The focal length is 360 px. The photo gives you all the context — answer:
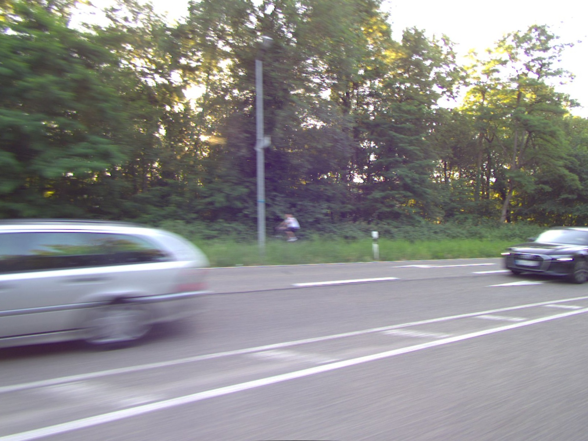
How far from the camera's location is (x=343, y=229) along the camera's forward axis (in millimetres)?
20974

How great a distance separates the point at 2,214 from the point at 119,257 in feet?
41.9

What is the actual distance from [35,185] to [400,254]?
48.7 feet

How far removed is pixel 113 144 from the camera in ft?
46.3

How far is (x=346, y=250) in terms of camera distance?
44.7ft

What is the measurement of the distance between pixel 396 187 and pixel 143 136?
16677 millimetres

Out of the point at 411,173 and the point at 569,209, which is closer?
the point at 411,173

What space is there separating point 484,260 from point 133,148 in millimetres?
17924

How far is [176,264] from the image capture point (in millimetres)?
4458

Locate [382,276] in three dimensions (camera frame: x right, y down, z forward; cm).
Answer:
(224, 137, 915)

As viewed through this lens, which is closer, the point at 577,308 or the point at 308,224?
the point at 577,308

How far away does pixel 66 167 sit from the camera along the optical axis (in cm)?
1332

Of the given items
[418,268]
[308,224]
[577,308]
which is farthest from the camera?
[308,224]

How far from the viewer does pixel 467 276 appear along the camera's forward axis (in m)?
9.49

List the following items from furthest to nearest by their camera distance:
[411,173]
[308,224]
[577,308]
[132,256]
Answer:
[411,173] > [308,224] > [577,308] > [132,256]

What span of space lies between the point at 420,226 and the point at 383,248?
10639mm

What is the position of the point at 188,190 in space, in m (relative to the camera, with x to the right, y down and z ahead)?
(-5.45, -1.49, 18.78)

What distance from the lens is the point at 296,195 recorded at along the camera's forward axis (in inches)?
839

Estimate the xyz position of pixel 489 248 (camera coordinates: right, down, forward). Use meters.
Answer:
(9.30, 1.27, 17.07)

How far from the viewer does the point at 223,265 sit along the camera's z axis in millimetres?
4805

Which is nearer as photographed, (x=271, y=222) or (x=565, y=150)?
(x=271, y=222)

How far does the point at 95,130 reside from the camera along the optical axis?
1573 cm

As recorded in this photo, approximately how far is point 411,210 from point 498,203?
14.7 m
